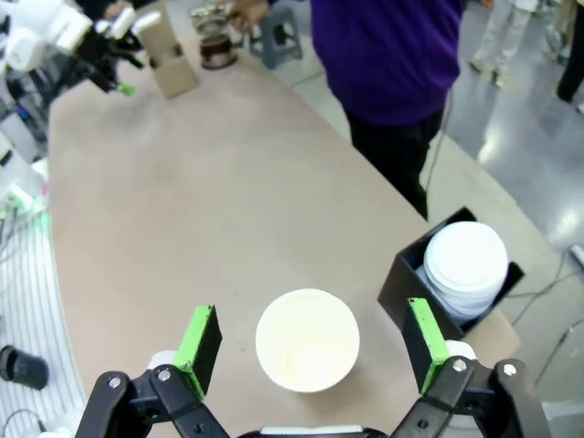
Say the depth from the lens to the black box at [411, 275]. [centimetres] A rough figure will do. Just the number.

32

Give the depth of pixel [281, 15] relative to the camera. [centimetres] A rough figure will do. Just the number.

206

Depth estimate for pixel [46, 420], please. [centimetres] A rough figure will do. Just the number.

48

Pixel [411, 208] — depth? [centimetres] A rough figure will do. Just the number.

52

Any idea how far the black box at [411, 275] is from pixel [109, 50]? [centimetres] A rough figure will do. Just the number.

68

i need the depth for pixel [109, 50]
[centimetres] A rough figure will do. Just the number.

54

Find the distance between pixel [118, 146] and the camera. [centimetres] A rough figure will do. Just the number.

67

